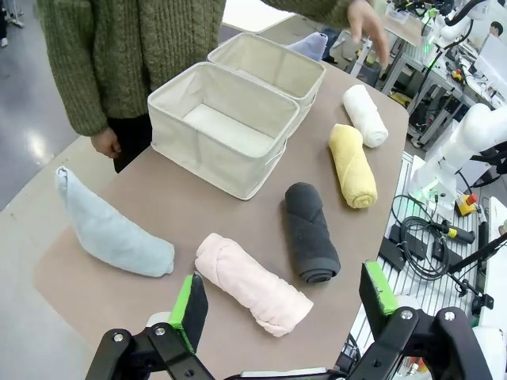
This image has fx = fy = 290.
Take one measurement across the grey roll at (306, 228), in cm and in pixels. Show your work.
Physical size: about 20.8 cm
Opposite edges: (295, 183), (320, 282)
Size in the image = sqrt((320 - 295)^2 + (282 - 183)^2) = 102 px
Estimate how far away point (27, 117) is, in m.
1.701
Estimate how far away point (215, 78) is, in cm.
68.8
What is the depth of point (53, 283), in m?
0.441
